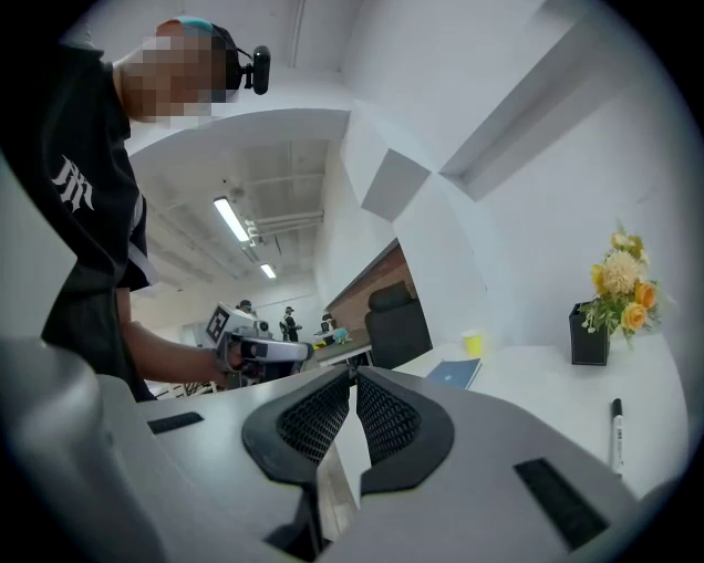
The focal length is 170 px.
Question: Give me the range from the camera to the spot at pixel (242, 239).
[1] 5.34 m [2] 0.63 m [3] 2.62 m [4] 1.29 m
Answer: 3

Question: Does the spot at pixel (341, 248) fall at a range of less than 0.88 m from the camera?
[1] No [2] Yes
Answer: 1

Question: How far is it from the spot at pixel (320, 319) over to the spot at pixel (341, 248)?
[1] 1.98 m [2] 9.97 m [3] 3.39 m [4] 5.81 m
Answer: 3

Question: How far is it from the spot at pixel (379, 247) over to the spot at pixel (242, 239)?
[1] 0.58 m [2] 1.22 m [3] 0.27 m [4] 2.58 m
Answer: 4

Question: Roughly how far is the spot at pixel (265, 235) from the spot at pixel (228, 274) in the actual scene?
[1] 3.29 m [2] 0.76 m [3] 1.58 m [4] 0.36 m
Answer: 1

